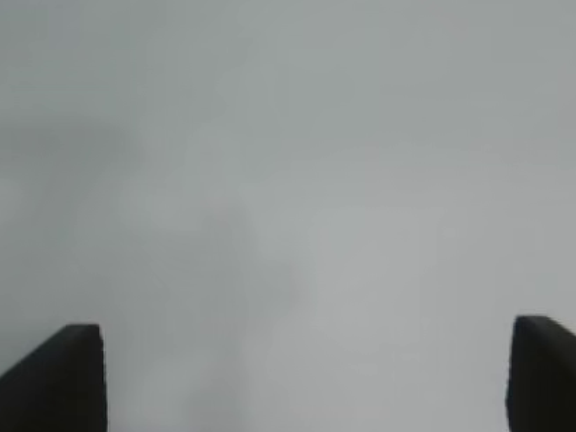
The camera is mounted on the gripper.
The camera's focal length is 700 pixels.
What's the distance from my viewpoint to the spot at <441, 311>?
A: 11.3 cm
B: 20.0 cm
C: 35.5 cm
C
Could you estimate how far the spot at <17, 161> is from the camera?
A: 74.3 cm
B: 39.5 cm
B
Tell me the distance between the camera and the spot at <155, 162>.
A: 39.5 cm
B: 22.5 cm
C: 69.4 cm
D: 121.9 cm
A
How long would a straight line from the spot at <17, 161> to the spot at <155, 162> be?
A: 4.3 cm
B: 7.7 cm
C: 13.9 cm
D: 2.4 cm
B
